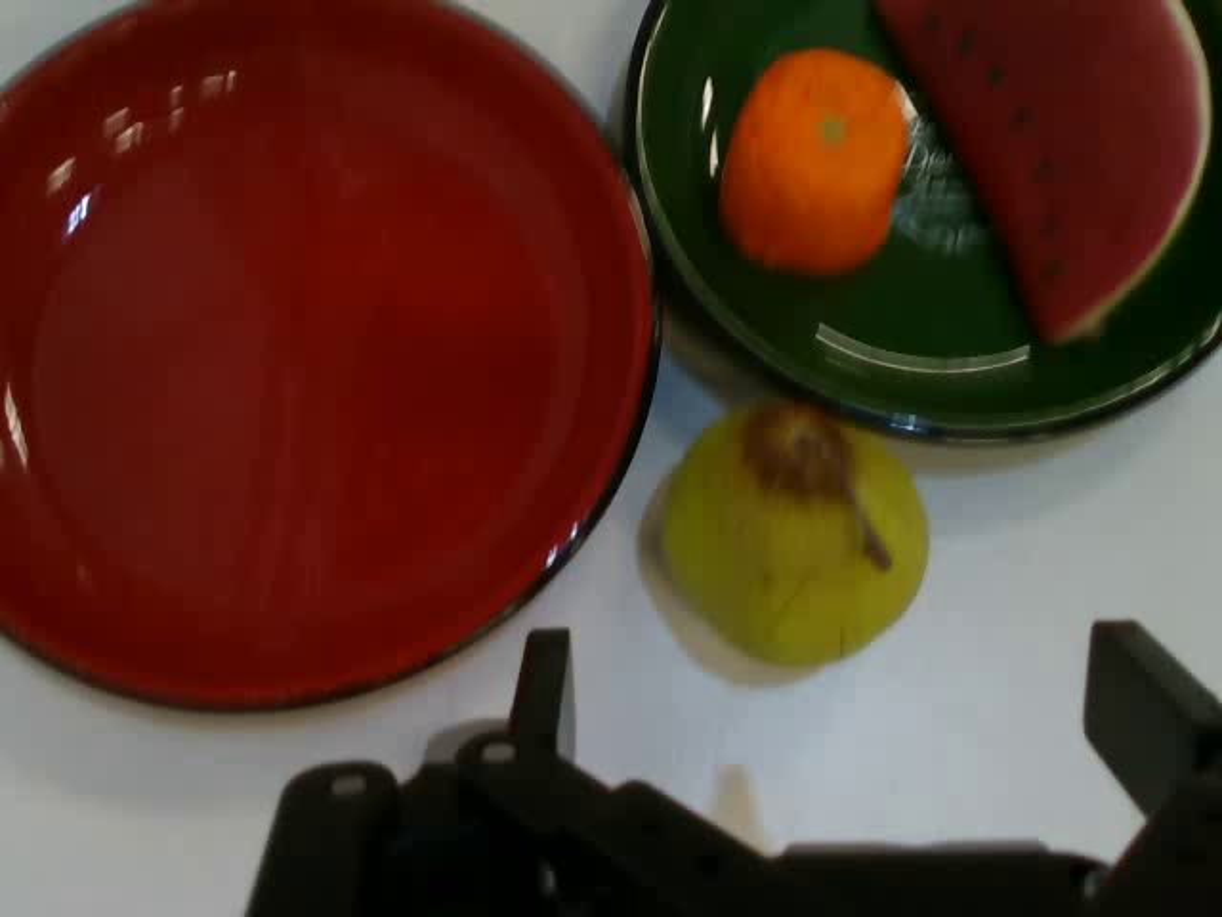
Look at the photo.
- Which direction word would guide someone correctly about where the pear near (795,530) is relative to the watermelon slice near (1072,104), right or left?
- Left.
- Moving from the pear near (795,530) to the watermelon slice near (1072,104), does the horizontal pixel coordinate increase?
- Yes.
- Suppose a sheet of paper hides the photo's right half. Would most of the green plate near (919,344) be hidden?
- Yes.
